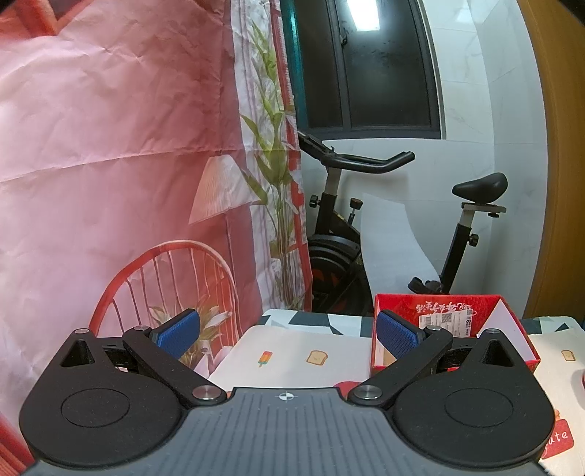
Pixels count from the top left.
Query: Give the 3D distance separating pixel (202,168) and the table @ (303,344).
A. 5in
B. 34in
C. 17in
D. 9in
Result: C
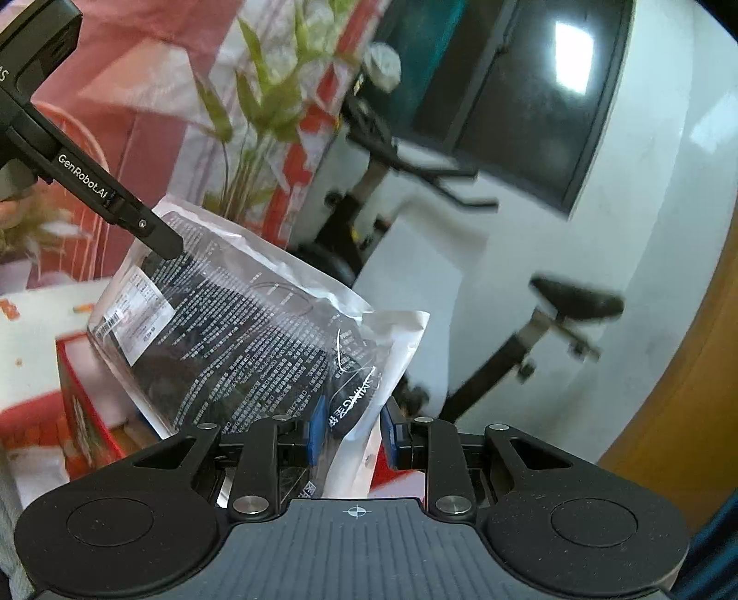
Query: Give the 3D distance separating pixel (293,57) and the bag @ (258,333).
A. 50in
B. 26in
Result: B
